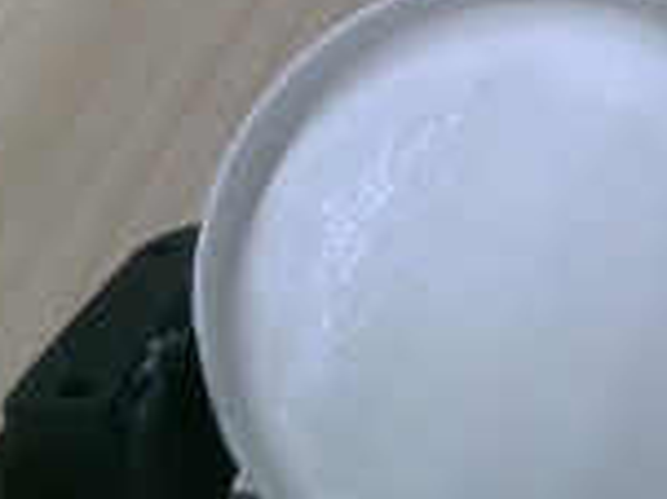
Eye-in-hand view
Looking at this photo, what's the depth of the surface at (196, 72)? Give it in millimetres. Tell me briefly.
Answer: The distance between the lens and the surface at (196, 72) is 256 mm.
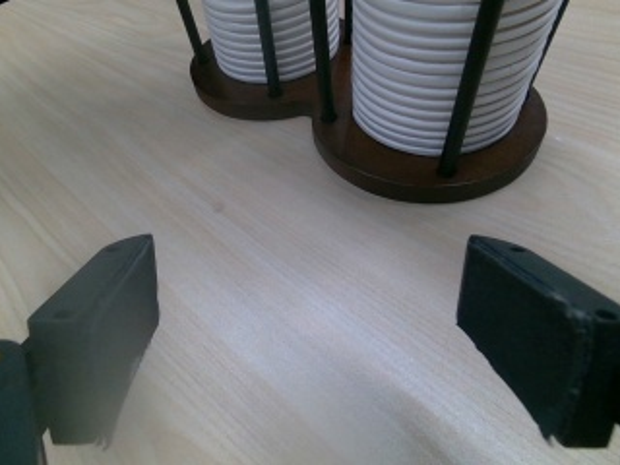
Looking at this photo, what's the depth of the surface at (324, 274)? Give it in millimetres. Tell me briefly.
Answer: The distance between the lens and the surface at (324, 274) is 169 mm.
